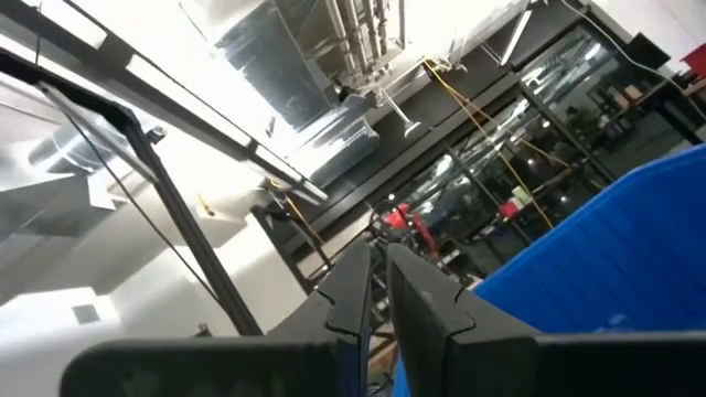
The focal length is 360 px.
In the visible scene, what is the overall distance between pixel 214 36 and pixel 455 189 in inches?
139.45

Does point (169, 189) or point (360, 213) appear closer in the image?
point (169, 189)

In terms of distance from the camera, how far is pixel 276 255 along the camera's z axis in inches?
162.59

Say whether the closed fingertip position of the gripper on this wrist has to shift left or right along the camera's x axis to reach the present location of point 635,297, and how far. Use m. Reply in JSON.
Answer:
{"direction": "right", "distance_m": 0.379}

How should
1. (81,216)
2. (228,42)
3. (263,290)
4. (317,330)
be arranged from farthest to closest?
1. (263,290)
2. (81,216)
3. (228,42)
4. (317,330)

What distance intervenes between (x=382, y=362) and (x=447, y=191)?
331.9 centimetres

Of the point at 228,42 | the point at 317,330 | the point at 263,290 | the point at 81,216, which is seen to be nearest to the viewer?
the point at 317,330

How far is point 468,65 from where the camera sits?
4.833 m

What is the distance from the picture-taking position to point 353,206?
4916mm

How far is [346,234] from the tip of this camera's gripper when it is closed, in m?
4.824

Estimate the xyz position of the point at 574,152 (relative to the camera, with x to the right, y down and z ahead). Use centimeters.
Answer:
(268.1, -51.5, 427.9)

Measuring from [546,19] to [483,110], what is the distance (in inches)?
55.37

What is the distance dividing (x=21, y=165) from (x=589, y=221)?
96.94 inches

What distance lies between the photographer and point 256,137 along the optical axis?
8.077 ft

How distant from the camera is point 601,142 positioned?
4.196m

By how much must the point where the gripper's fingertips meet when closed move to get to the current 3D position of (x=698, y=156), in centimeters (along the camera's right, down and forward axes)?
(38.0, -6.3, 29.0)

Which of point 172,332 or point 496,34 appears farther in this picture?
point 496,34

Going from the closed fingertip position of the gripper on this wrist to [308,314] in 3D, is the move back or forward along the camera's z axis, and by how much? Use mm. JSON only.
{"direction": "back", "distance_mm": 44}

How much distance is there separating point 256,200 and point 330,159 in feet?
3.467

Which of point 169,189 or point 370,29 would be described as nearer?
point 169,189

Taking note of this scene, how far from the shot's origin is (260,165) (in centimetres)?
263.4

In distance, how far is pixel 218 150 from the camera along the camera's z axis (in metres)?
2.175

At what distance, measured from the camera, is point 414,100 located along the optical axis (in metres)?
4.969

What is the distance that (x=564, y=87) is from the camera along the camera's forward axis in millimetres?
4453

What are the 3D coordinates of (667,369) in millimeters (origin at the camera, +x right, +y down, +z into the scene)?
(32, 18, 36)

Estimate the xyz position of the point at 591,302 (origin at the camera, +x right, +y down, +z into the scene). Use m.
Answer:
(0.337, 0.150, 0.498)

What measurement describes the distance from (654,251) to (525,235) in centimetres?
388.6
